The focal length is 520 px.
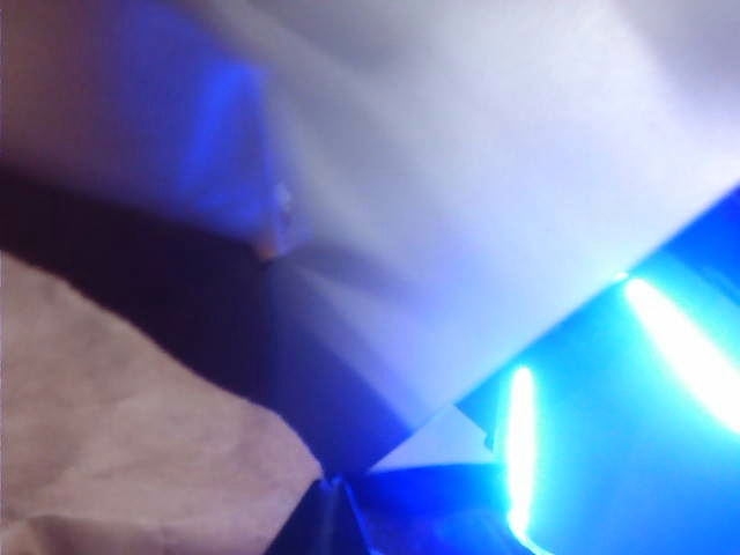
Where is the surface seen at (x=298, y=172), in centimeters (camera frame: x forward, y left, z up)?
(14.7, 2.3, 3.0)

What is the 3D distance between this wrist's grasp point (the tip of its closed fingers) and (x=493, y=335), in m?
0.08

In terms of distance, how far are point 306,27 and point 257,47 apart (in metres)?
0.01

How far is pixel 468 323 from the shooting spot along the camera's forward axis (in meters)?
0.16

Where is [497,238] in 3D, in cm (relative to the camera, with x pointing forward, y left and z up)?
(14.7, -3.3, 1.1)

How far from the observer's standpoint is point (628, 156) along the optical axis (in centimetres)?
13.3

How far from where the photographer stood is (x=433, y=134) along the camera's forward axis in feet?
0.45

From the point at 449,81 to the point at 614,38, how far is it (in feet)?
0.13

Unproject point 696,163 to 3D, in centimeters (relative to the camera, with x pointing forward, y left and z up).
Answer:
(13.2, -7.9, 2.9)

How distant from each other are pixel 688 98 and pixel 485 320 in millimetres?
77

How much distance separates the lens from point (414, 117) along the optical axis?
0.14 metres

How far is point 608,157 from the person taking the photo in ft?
0.44

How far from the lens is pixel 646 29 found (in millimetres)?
122

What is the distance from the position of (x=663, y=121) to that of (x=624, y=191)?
0.060 feet

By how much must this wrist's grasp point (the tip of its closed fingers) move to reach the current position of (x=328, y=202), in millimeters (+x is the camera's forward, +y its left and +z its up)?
(54, 5, 60)

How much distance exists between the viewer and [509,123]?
134 mm

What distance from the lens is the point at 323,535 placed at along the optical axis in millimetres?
80

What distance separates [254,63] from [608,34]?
0.09 meters

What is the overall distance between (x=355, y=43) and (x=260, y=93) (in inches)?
1.11

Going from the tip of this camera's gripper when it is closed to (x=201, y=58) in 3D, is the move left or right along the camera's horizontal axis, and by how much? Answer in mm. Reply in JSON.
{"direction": "left", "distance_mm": 37}

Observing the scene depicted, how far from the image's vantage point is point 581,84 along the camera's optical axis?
0.13 meters
